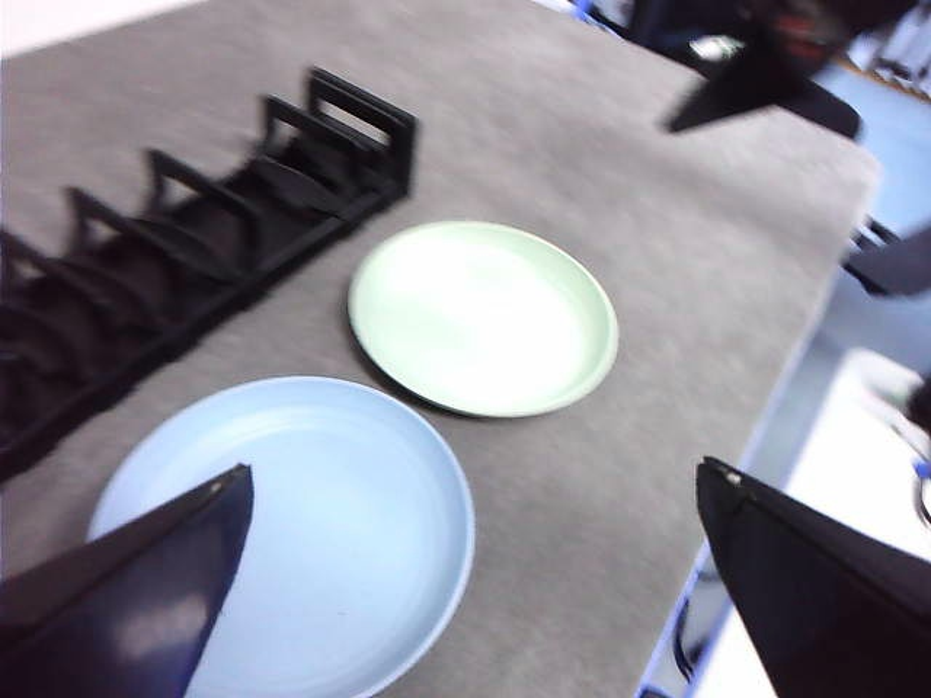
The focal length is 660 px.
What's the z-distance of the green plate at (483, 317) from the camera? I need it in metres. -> The camera is 0.519 m from the green plate at (483, 317).
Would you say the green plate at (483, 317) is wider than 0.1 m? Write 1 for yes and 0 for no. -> 1
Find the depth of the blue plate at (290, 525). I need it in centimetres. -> Around 38.4 cm.
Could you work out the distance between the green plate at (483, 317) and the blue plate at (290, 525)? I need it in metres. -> ~0.218 m
